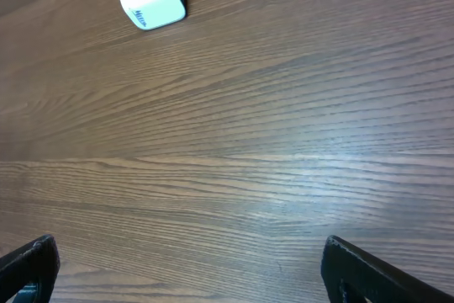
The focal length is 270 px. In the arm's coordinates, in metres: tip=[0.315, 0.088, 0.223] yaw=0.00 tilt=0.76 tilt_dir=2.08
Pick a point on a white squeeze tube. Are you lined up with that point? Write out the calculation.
White squeeze tube: pixel (152, 13)
Going straight down, the gripper lands at: (278, 223)
Error right in the picture ≈ -0.159 m
Error up in the picture ≈ 0.302 m
Picture right, in the arm's axes = (cos(yaw), sin(yaw)) = (cos(0.00), sin(0.00)) = (1.000, 0.000)
Picture up, in the arm's axes = (-sin(yaw), cos(yaw)) = (0.000, 1.000)
Move = error right * picture right + error up * picture up = -0.159 * (1.000, 0.000) + 0.302 * (0.000, 1.000) = (-0.159, 0.302) m
New position = tip + move = (0.315, 0.088) + (-0.159, 0.302) = (0.156, 0.390) m
Length of the move = sqrt((-0.159)^2 + 0.302^2) = 0.341 m
Lined up (within 0.02 m)? 0.341 >= 0.02, so no
